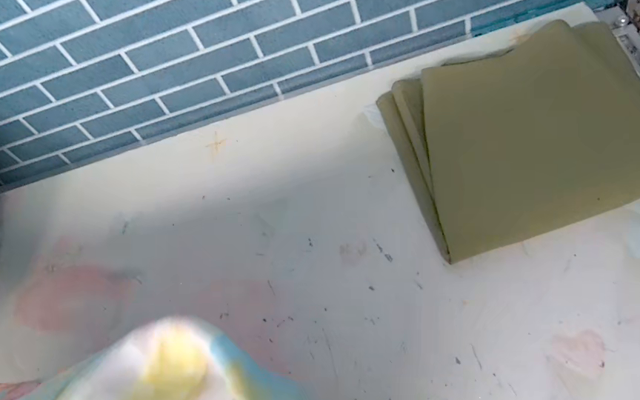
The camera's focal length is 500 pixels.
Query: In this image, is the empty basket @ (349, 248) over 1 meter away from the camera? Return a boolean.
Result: Empty basket not visible
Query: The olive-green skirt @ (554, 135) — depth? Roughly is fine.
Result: Roughly 0.49 meters
